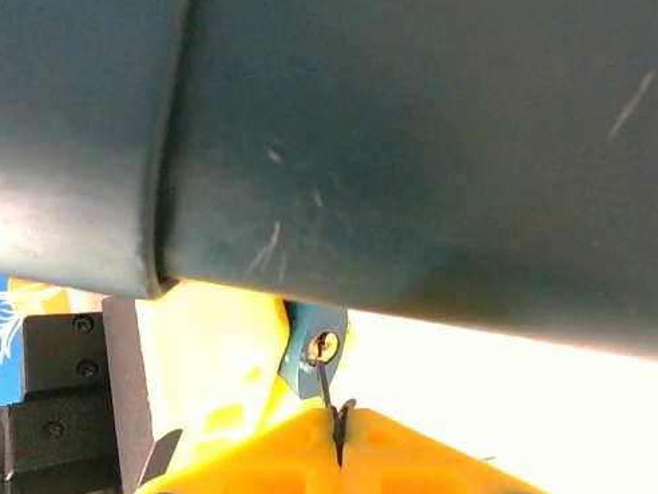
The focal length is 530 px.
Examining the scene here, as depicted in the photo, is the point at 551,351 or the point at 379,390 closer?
the point at 551,351

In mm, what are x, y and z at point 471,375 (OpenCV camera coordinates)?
(62, 56, 226)

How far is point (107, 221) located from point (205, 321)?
66 millimetres

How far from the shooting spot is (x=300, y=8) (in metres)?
0.048

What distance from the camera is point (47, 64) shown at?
0.159 feet

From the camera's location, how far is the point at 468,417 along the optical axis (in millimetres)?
233

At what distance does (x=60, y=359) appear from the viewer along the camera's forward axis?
0.509 ft

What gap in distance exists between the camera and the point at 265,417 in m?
0.124

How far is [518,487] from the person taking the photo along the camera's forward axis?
65 millimetres

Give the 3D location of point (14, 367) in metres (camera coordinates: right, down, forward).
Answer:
(-0.421, 0.161, 0.702)

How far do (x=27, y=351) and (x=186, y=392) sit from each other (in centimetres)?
7.0

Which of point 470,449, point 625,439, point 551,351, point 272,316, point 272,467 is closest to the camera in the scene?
point 272,467

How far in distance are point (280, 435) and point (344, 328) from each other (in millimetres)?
40

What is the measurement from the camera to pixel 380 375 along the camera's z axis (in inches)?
12.80

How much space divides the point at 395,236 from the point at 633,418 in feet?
0.439

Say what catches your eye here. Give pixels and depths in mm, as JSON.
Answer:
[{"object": "thin dark key", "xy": [339, 417], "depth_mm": 86}, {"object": "padlock", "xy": [316, 352], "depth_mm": 114}]

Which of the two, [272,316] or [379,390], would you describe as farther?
[379,390]

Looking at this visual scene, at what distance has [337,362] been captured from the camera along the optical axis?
12.0 cm
